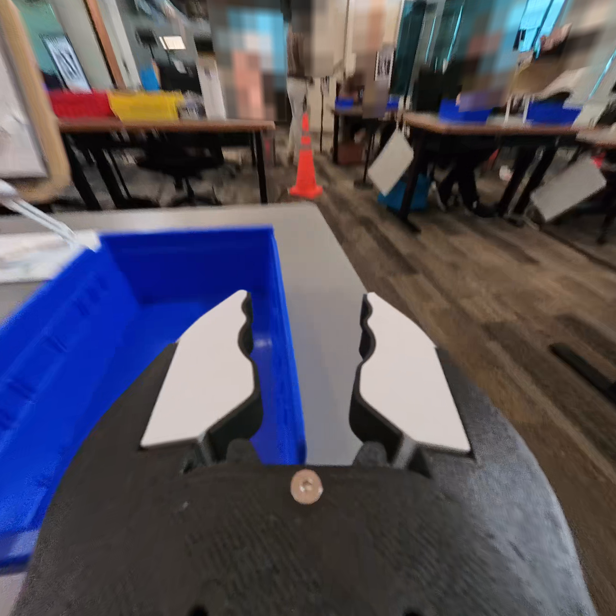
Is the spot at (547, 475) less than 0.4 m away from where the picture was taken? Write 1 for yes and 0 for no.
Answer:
0
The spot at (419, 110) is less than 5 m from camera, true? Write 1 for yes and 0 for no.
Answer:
1
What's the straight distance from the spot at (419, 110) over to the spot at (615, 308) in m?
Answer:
Around 2.19 m
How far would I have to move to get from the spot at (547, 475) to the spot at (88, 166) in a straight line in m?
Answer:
Around 5.15 m
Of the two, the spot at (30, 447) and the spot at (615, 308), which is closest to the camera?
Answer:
The spot at (30, 447)
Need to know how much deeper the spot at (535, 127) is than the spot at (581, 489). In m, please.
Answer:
Around 0.91 m
